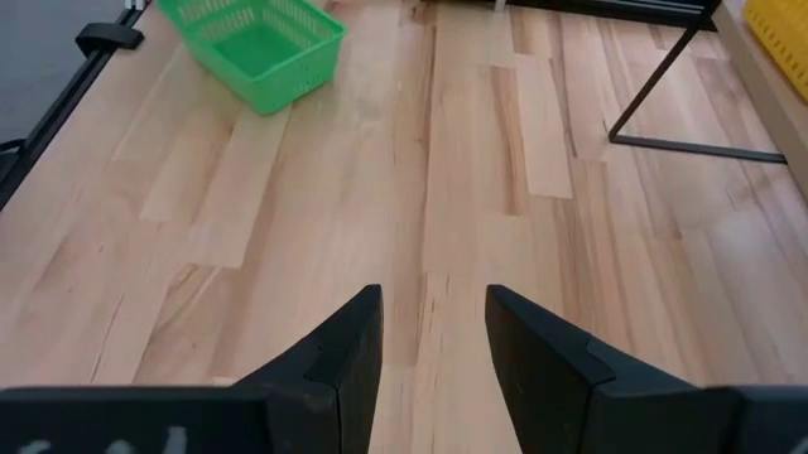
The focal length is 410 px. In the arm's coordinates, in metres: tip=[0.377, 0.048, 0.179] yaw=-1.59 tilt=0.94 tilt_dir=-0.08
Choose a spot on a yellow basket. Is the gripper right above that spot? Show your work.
Yellow basket: pixel (778, 23)
Spot straight below the gripper: (397, 417)
Offset right in the image ≈ 0.220 m
Offset up in the image ≈ 0.197 m
Image right, in the arm's axes = (cos(yaw), sin(yaw)) = (cos(-1.59), sin(-1.59)) = (-0.019, -1.000)
Image up, in the arm's axes = (-sin(yaw), cos(yaw)) = (1.000, -0.019)
Move = offset right · image right + offset up · image up = 0.220 · (-0.019, -1.000) + 0.197 · (1.000, -0.019) = (0.193, -0.224) m
Goal = tip + move = (0.377, 0.048) + (0.193, -0.224) = (0.570, -0.176) m
Distance to move = √(0.193² + (-0.224)²) = 0.296 m
Lined up (within 0.02 m)? 0.296 ≥ 0.02, so no
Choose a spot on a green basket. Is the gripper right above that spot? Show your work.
Green basket: pixel (265, 43)
Spot straight below the gripper: (397, 417)
Offset right in the image ≈ -0.149 m
Offset up in the image ≈ 0.374 m
Image right, in the arm's axes = (cos(yaw), sin(yaw)) = (cos(-1.59), sin(-1.59)) = (-0.019, -1.000)
Image up, in the arm's axes = (-sin(yaw), cos(yaw)) = (1.000, -0.019)
Move = offset right · image right + offset up · image up = -0.149 · (-0.019, -1.000) + 0.374 · (1.000, -0.019) = (0.377, 0.142) m
Goal = tip + move = (0.377, 0.048) + (0.377, 0.142) = (0.754, 0.190) m
Distance to move = √(0.377² + 0.142²) = 0.403 m
Lined up (within 0.02 m)? 0.403 ≥ 0.02, so no
